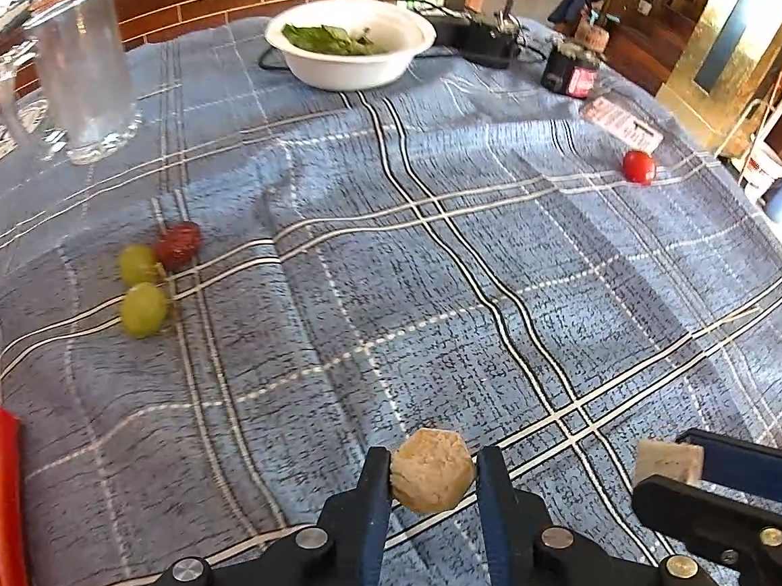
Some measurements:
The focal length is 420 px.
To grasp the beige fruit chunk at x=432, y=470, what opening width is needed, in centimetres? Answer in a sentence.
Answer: I'd estimate 2.3 cm.
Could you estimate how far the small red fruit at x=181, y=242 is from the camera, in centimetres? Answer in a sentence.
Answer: The depth is 19.4 cm.
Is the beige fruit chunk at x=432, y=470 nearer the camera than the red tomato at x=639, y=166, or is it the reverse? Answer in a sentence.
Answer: That's the beige fruit chunk.
